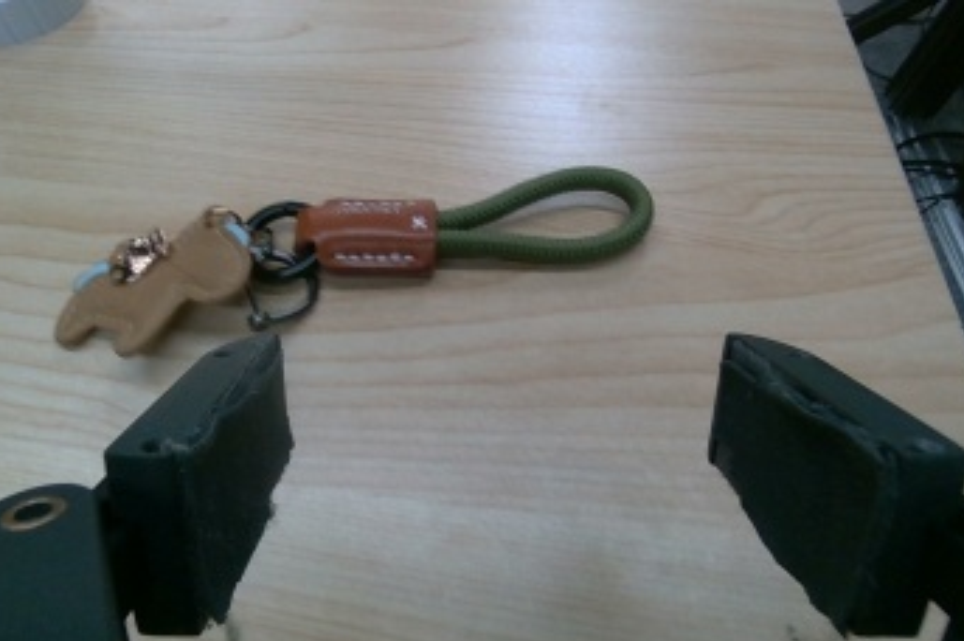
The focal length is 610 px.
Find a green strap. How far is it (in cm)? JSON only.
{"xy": [462, 243], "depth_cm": 17.1}
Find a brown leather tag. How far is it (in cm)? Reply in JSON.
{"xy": [372, 234], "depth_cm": 16.6}
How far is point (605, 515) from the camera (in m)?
0.139
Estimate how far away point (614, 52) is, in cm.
23.3
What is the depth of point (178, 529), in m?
0.066
